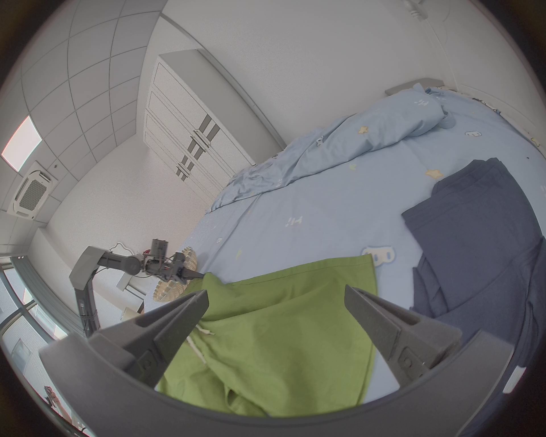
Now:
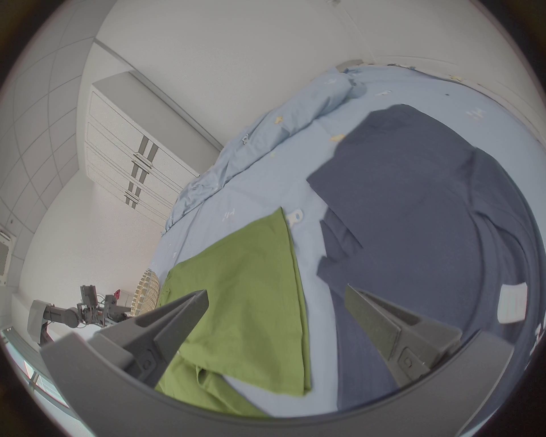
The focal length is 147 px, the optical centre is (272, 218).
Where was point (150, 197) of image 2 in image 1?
[201, 174]
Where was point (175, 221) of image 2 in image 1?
[223, 204]
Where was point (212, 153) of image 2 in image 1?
[271, 145]
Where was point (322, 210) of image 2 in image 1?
[416, 256]
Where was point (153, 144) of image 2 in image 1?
[215, 125]
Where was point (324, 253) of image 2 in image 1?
[411, 305]
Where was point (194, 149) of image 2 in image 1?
[254, 137]
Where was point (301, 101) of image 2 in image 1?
[390, 116]
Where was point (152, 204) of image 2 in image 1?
[202, 181]
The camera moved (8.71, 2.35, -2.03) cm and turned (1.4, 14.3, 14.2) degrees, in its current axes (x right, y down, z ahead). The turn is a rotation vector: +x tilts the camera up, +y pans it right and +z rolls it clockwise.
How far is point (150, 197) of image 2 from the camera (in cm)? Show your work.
Same point in image 1: (201, 174)
Lens distortion: too large to triangulate
Depth by eye ~ 154.6 cm
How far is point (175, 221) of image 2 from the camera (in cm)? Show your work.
Same point in image 1: (223, 204)
Lens distortion: too large to triangulate
Depth by eye ~ 94.9 cm
